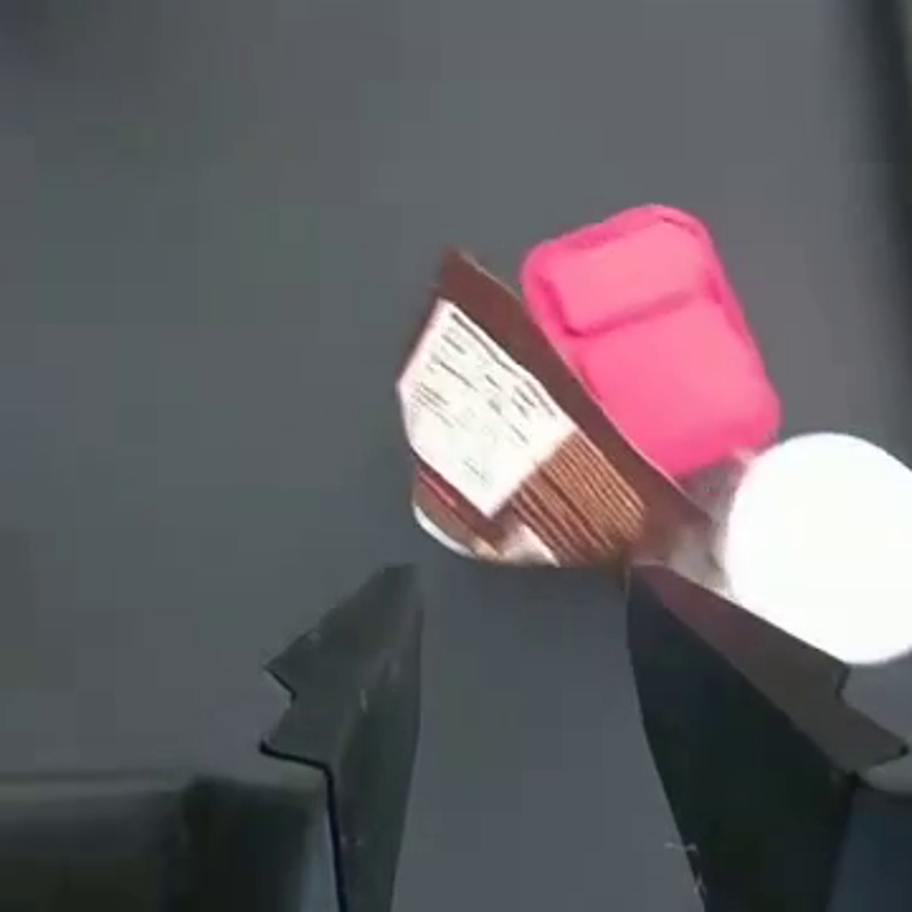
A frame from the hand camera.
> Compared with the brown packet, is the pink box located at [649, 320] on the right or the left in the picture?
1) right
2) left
1
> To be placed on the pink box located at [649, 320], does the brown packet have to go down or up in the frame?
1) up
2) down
1
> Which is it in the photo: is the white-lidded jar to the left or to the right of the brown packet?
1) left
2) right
2
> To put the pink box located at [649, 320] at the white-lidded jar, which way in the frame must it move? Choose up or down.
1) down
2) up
1
